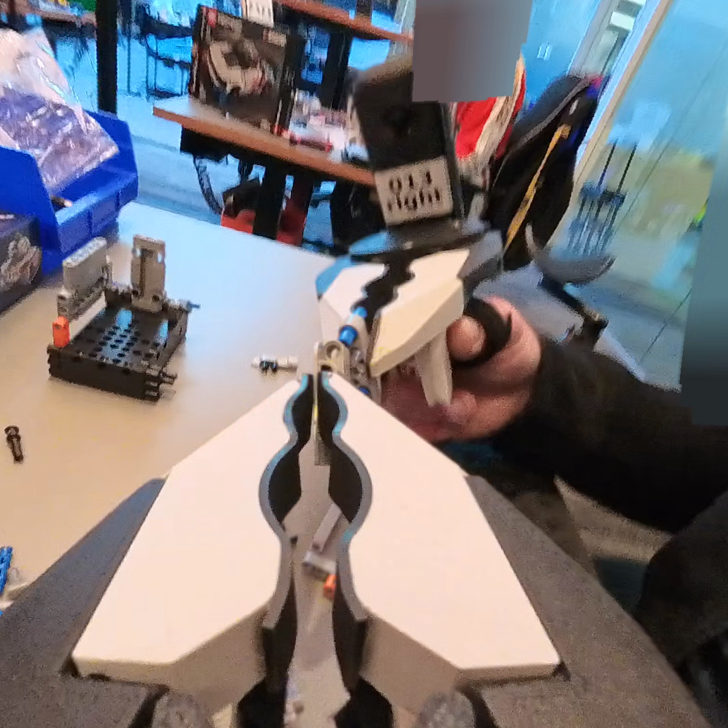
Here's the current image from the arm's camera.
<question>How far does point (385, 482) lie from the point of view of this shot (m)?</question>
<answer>Point (385, 482) appears at a camera distance of 0.092 metres.</answer>
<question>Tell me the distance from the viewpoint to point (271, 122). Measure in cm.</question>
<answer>The camera sees point (271, 122) at a depth of 164.5 centimetres.</answer>
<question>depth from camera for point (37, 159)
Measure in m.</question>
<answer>Along the camera's viewing axis, point (37, 159) is 0.483 metres out.</answer>
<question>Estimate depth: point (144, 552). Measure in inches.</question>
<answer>Point (144, 552) is at a depth of 2.9 inches.</answer>
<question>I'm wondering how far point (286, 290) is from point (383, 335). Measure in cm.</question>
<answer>The distance of point (383, 335) from point (286, 290) is about 40.1 centimetres.</answer>
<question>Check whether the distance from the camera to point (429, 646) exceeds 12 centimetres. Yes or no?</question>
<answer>no</answer>
